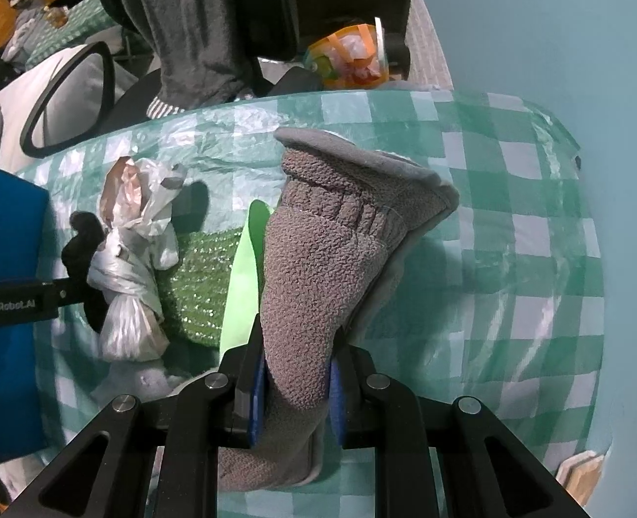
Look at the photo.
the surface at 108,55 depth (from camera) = 0.447 m
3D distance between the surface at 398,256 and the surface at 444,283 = 0.087 m
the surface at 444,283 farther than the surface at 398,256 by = 0.069 m
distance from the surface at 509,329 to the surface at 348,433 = 0.168 m
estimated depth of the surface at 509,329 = 0.177 m
